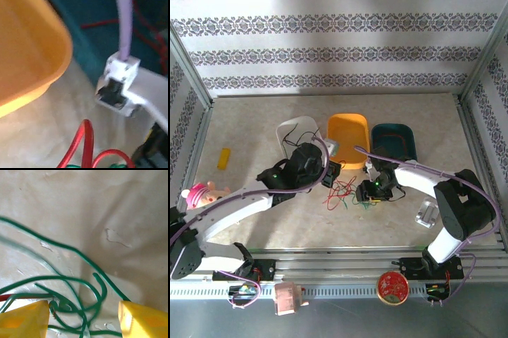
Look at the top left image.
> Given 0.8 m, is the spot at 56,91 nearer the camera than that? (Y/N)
Y
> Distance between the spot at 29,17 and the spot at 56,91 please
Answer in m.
Somewhere around 0.09 m.
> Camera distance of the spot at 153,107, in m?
0.21 m, roughly.
